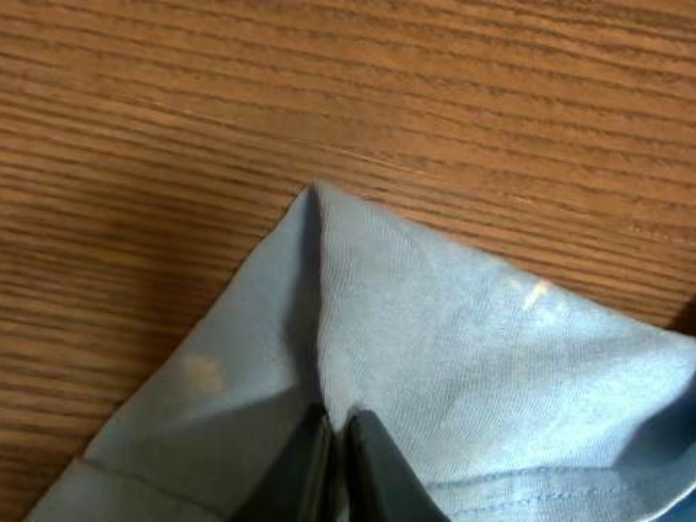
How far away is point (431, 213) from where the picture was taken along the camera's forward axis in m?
0.123

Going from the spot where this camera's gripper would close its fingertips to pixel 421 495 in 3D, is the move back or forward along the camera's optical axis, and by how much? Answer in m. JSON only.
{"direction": "back", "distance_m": 0.035}

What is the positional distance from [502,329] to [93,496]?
0.100 m

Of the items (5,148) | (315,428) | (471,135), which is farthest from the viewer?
(471,135)

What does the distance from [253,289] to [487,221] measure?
0.064 metres

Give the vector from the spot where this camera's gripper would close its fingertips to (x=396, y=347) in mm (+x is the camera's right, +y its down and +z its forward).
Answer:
(13, -13, 17)

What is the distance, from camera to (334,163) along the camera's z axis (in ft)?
0.392

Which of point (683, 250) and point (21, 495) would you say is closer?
point (21, 495)

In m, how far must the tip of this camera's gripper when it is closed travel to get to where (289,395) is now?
0.016

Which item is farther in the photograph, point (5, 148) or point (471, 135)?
point (471, 135)

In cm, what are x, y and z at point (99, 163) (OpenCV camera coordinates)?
(-5.7, -2.3, 10.8)

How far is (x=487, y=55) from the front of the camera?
133 mm

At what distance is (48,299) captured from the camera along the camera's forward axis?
102 mm

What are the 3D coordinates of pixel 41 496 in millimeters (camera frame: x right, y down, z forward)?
(-64, 49, 97)

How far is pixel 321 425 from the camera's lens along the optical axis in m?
0.082

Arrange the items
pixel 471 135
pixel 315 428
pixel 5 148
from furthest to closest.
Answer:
pixel 471 135 → pixel 5 148 → pixel 315 428

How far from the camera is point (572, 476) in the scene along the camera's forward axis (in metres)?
0.119

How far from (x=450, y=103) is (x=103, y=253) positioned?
3.75 inches

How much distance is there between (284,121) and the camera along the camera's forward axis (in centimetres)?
11.8

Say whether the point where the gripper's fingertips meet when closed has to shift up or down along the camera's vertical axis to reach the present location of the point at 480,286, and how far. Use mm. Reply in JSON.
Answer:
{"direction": "up", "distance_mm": 28}

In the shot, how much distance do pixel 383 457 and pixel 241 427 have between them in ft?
0.145

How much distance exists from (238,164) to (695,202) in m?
0.134

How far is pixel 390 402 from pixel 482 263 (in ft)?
0.135

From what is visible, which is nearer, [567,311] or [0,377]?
[0,377]

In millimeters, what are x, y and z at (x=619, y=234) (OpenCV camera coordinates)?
(78, -8, 134)

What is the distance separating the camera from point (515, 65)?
13.4 cm

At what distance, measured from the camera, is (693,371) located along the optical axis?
0.406 ft
